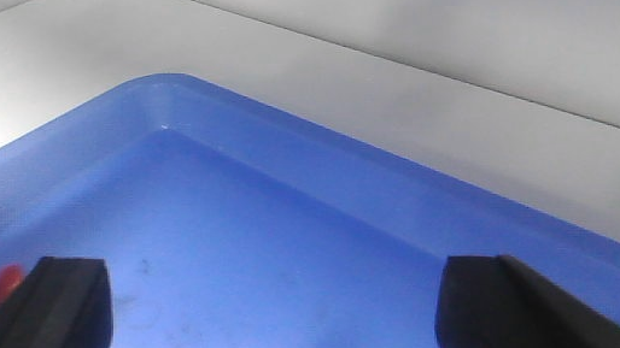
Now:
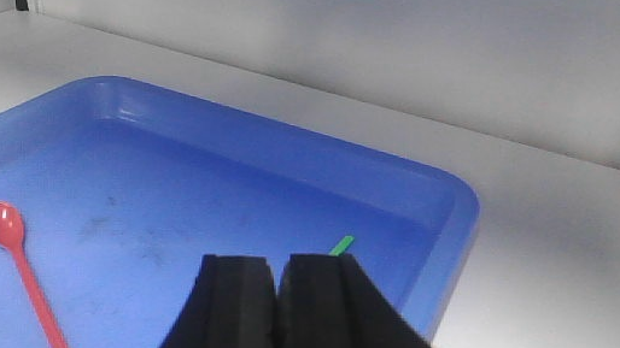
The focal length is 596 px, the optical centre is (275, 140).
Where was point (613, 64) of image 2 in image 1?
out of view
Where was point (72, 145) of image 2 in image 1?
[117, 171]
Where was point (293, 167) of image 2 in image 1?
[401, 224]
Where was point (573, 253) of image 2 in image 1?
out of view
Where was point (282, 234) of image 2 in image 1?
[376, 347]
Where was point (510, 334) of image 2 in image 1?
out of view
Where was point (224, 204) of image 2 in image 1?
[296, 281]
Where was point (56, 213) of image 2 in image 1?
hidden
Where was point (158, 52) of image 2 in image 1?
[247, 27]
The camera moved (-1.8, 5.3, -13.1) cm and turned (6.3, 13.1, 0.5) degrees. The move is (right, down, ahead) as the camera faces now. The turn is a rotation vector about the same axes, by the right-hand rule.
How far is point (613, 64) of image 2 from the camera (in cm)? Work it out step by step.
In image 1: out of view, so can't triangulate
Depth ≈ 44.0 cm
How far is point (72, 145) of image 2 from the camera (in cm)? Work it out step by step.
In image 1: (117, 171)
Lens distortion: small
With the camera's turn undone = (117, 171) rotated by (-6.3, -13.1, -0.5) degrees = (-44, 246)
Parallax in x = -44 - 72 = -116 px
Pixels from centre = -44 - 275 = -319 px
Depth = (focal length * move right - pixels from centre * move ahead) / parallax = (596 * (-1.8) - (-319) * (-13.1)) / (-116) = (-1072.8 - 4178.9) / (-116) = -5251.7 / (-116) = 45.3 cm
